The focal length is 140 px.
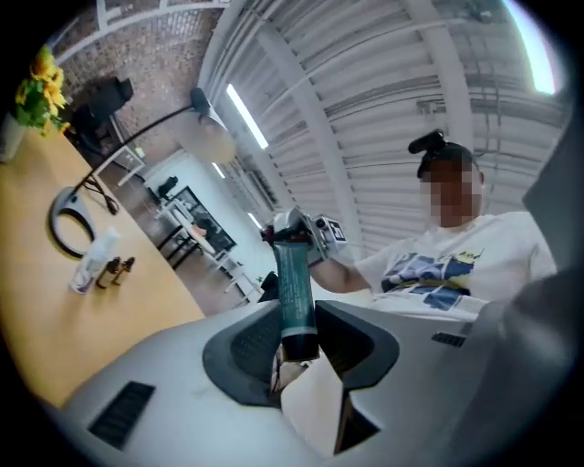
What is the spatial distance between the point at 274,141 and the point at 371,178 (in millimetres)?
2117

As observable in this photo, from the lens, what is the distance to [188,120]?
212 millimetres

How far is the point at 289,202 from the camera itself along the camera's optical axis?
149.56 inches

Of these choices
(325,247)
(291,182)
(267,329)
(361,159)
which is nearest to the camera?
(267,329)

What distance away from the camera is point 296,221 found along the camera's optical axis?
213 mm

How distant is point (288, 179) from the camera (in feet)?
10.963

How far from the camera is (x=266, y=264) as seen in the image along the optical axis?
567.5cm

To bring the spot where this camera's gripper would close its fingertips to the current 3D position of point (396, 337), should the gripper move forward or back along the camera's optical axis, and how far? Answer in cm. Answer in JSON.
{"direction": "back", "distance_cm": 6.6}

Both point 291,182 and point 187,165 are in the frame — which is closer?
point 291,182

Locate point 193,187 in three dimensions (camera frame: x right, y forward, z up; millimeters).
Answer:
(-3855, 4443, 1595)

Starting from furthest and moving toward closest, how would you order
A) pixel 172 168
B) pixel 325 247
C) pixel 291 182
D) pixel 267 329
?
pixel 172 168 → pixel 291 182 → pixel 325 247 → pixel 267 329

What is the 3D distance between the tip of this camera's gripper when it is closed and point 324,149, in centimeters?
232.7

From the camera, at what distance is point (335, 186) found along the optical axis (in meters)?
2.382

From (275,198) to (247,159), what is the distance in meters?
1.412

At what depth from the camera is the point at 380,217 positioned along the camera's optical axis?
2.509 m

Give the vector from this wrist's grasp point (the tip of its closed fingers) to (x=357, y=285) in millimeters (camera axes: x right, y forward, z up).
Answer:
(204, 317, -138)

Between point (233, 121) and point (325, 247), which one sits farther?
point (233, 121)

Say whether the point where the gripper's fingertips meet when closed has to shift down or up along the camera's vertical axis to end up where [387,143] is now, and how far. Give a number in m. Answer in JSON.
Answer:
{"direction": "up", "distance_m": 1.272}

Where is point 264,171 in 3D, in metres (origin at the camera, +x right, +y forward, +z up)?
(-0.747, 3.151, 1.390)

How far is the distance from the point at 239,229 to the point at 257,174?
2613 millimetres

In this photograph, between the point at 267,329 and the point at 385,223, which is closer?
the point at 267,329

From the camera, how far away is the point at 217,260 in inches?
190.13

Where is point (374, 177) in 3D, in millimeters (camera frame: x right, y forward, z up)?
(1340, 2056, 875)

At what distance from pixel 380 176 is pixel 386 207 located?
2.081ft

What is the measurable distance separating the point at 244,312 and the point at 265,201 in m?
4.249

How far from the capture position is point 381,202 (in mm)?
2275

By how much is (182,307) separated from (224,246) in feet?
17.048
